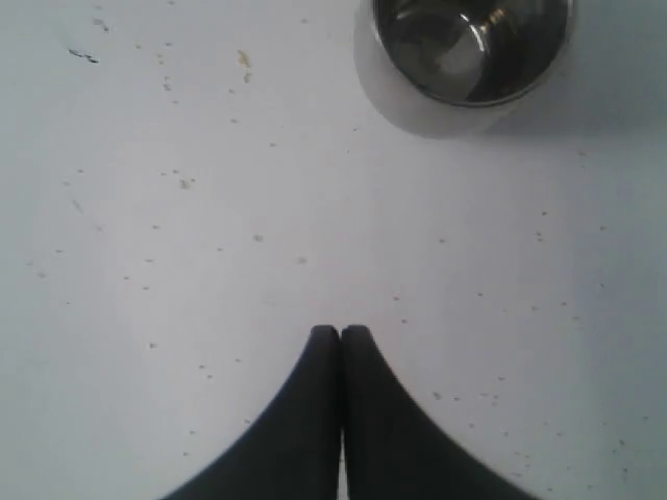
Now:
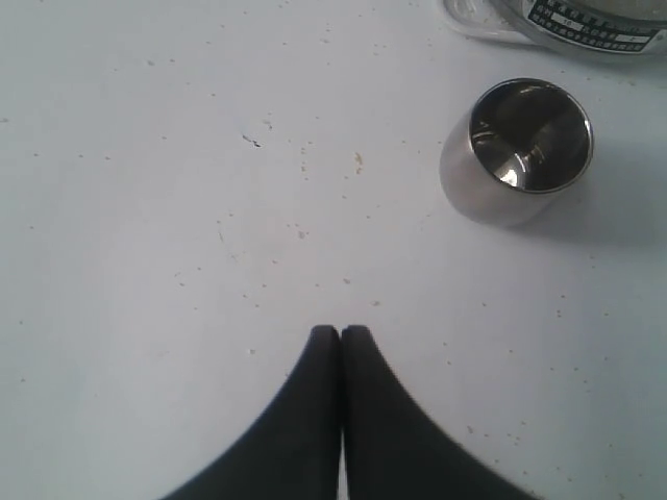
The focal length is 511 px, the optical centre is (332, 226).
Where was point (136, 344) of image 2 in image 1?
[2, 360]
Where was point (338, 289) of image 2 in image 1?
[245, 250]
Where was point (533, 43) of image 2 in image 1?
out of view
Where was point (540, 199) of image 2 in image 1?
[494, 111]
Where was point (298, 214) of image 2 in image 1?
[174, 155]
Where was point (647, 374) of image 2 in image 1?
[655, 295]
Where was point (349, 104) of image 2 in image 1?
out of view
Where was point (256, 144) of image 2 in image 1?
[92, 59]
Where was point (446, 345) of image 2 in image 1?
[394, 299]
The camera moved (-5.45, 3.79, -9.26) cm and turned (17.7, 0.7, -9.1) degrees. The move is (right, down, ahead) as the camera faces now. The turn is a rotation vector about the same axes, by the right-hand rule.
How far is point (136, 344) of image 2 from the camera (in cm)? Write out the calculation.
In image 1: (2, 360)
Lens distortion: small
Without the rotation = (2, 360) rotated by (-17.7, -0.7, 9.1) degrees = (-82, 485)
Parallax in x = -82 − 136 = -218 px
Pixels from centre = -82 − 332 = -414 px
Depth = (focal length × move right − pixels from centre × move ahead) / parallax = (511 × (-5.45) − (-414) × (-9.26)) / (-218) = (-2784.95 − 3833.64) / (-218) = -6618.59 / (-218) = 30.4 cm
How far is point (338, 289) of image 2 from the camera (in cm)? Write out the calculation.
In image 1: (245, 250)
Lens distortion: small
Without the rotation = (245, 250) rotated by (-17.7, -0.7, 9.1) degrees = (217, 399)
Parallax in x = 217 − 338 = -121 px
Pixels from centre = 217 − 332 = -115 px
Depth = (focal length × move right − pixels from centre × move ahead) / parallax = (511 × (-5.45) − (-115) × (-9.26)) / (-121) = (-2784.95 − 1064.9) / (-121) = -3849.85 / (-121) = 31.8 cm
